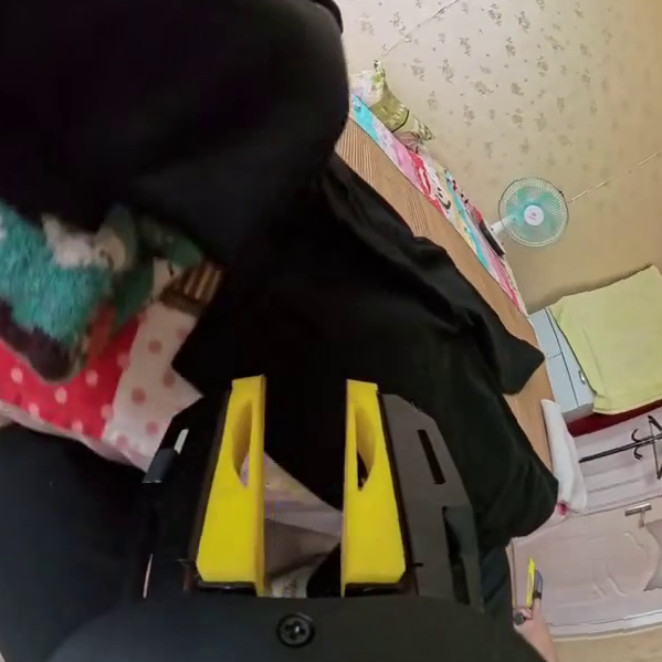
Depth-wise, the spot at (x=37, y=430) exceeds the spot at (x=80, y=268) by 2 inches.
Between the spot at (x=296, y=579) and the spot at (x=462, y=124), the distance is 84 inches.
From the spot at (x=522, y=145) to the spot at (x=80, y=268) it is 83 inches.
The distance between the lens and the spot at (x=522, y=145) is 58 inches.
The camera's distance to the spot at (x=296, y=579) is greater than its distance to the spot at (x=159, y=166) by 24 inches.
